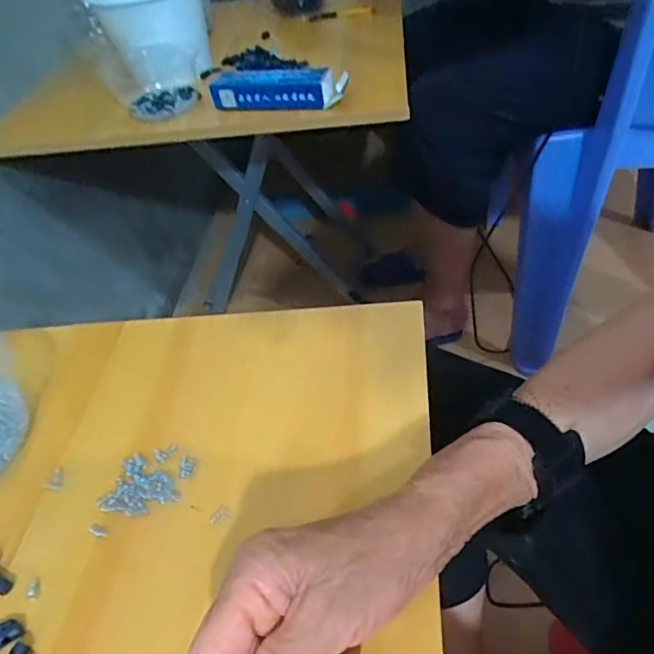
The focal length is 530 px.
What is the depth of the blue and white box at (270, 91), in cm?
66.6
